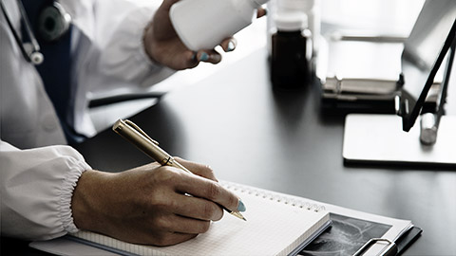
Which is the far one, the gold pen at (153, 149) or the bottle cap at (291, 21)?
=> the bottle cap
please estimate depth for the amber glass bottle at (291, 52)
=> 1.27 meters
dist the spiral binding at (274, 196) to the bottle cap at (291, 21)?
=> 0.35 meters
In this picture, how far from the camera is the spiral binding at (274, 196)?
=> 0.97 meters
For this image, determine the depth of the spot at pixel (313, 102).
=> 1.24 meters
